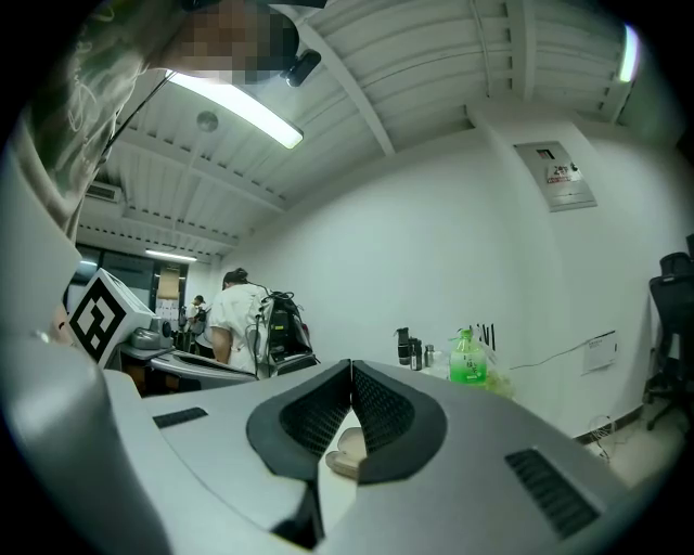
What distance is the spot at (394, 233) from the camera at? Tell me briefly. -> About 4.4 feet from the camera.
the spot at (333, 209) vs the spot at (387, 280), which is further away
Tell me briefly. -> The spot at (333, 209) is further.
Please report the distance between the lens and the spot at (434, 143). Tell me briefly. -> Depth: 4.1 feet.
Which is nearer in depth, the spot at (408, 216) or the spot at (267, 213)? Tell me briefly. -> The spot at (408, 216) is in front.
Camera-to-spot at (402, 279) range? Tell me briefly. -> I'd say 4.1 feet.
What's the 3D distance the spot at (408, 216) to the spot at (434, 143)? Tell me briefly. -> Around 2.9 feet, point to point.
